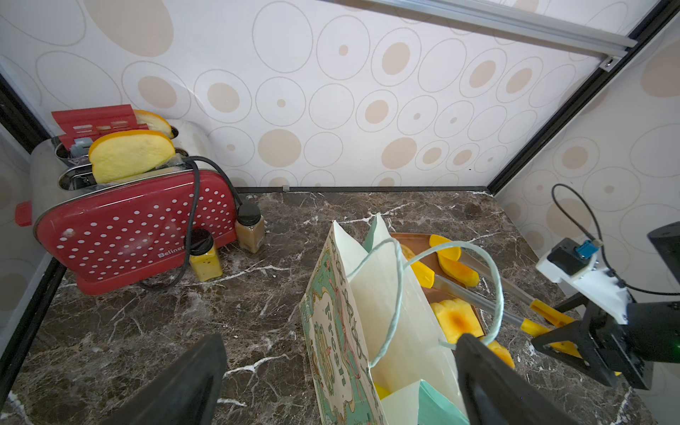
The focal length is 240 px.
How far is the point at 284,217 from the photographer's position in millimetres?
588

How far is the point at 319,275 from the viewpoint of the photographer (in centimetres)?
32.7

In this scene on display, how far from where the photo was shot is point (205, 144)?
442mm

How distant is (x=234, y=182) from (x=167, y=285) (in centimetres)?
27.7

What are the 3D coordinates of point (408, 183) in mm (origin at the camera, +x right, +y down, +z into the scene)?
(237, -90, 787)

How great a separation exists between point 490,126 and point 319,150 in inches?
19.33

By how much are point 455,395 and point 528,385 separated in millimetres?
165

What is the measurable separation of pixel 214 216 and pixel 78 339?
0.263 metres

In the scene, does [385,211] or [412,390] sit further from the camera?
[385,211]

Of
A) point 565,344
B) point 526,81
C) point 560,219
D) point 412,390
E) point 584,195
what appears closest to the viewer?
point 412,390

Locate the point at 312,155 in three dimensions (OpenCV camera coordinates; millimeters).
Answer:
(-66, -140, 625)

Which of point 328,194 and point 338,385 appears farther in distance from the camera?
point 328,194

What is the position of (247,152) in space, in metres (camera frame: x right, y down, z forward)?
(-0.218, -0.136, 0.575)

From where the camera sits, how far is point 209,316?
42.7 cm

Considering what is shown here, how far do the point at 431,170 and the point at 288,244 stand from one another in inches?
20.10

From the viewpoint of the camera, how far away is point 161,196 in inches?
13.71

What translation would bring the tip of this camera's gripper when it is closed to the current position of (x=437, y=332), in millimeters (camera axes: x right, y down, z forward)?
(94, 56, 129)

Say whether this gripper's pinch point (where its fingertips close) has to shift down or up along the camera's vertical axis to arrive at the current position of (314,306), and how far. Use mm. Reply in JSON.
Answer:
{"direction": "down", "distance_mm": 85}

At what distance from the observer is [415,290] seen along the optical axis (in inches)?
9.58

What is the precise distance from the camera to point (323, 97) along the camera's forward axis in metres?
0.516

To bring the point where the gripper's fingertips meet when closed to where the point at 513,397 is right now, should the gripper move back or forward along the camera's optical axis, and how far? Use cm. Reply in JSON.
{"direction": "back", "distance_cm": 3.0}

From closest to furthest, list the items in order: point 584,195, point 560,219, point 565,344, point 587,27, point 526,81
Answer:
1. point 565,344
2. point 587,27
3. point 526,81
4. point 584,195
5. point 560,219

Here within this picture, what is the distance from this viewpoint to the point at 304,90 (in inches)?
19.51

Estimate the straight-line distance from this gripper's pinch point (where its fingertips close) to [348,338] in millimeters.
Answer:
140

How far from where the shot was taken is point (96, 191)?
0.313 metres

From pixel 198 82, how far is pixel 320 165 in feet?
1.056

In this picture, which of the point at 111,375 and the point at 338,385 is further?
the point at 111,375
